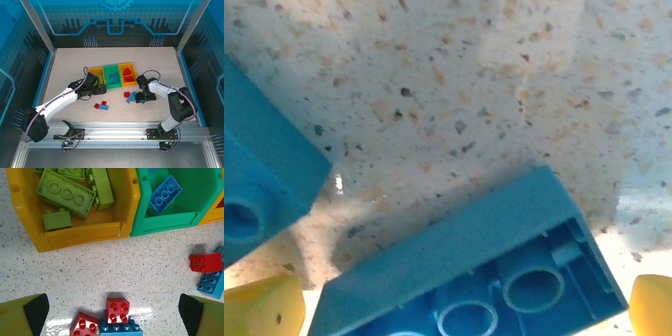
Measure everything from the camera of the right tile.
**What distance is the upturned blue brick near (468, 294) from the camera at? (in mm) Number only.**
82

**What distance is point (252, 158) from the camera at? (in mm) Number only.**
64

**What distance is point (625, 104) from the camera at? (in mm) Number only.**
83

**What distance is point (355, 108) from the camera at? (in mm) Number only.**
80

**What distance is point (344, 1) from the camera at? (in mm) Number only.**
71

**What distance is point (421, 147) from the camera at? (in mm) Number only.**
85

